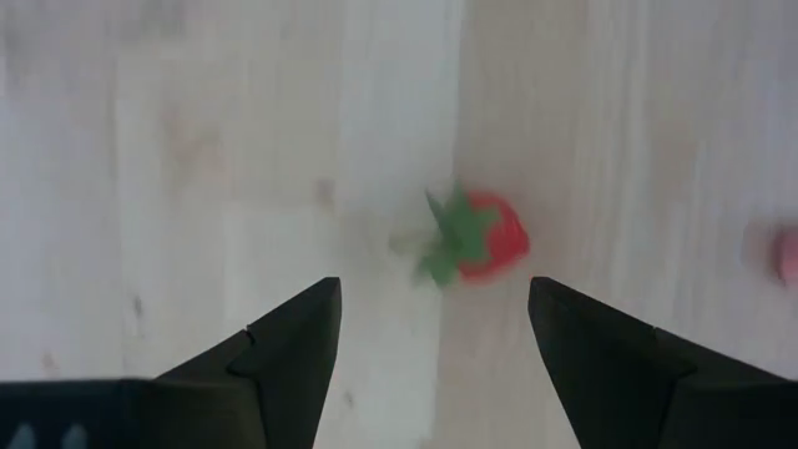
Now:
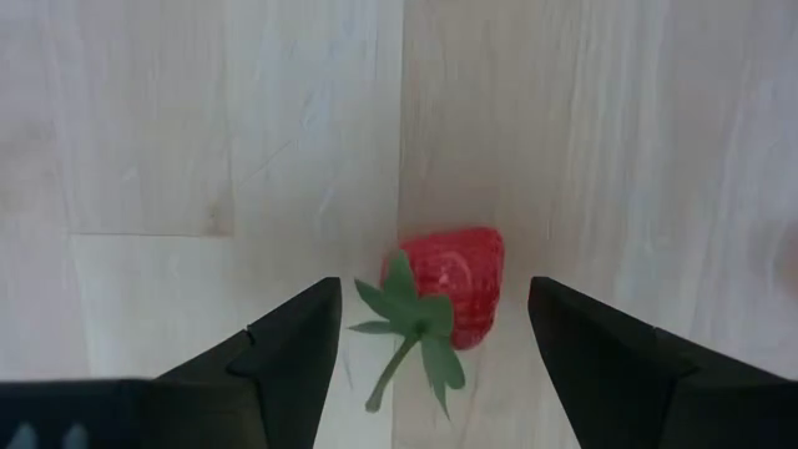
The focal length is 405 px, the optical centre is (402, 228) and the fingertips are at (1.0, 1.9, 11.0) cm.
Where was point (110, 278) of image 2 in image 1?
[248, 238]
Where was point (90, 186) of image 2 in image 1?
[243, 172]
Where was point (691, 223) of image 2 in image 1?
[673, 215]
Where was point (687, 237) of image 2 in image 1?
[671, 226]
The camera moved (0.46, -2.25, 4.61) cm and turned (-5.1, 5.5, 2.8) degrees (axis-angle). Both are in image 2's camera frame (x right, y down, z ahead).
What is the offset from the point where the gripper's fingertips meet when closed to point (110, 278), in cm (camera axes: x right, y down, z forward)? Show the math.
Same point in image 1: (248, 238)
Lens distortion: small
Without the rotation = (248, 238) rotated by (5.1, -5.5, -2.8) degrees = (201, 210)
Disparity in x = 201 − 110 = 91 px
Pixels from centre = 201 − 402 = -201 px
Depth = (focal length × move right − pixels from centre × move ahead) / disparity = (405 × 0.46 − (-201) × 4.61) / 91 = (186.3 − (-926.61)) / 91 = 1112.91 / 91 = 12.2 cm
Right of the camera = (x − centre x) × depth / focal length = (110 − 402) × 12.2 / 405 = -8.8 cm
Down from the camera = (y − centre y) × depth / focal length = (278 − 228) × 12.2 / 405 = 1.5 cm
From the fingertips = (right, down, depth) − fingertips = (-8.8, 1.5, 12.2) − (1.0, 1.9, 11.0) = (-9.8, -0.4, 1.2) cm
Would closing now pinch that exact spot? no
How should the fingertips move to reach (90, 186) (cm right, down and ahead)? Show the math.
Same point in image 1: (243, 172)
Lens distortion: small
Without the rotation = (243, 172) rotated by (5.1, -5.5, -2.8) degrees = (190, 141)
Disparity in x = 190 − 90 = 100 px
Pixels from centre = 190 − 402 = -212 px
Depth = (focal length × move right − pixels from centre × move ahead) / disparity = (405 × 0.46 − (-212) × 4.61) / 100 = (186.3 − (-977.32)) / 100 = 1163.62 / 100 = 11.6 cm
Right of the camera ≈ -9.1 cm
Down from the camera ≈ -1.2 cm
From the fingertips = (right, down, depth) − fingertips = (-9.1, -1.2, 11.6) − (1.0, 1.9, 11.0) = (-10.1, -3.1, 0.6) cm
Would closing now pinch that exact spot? no
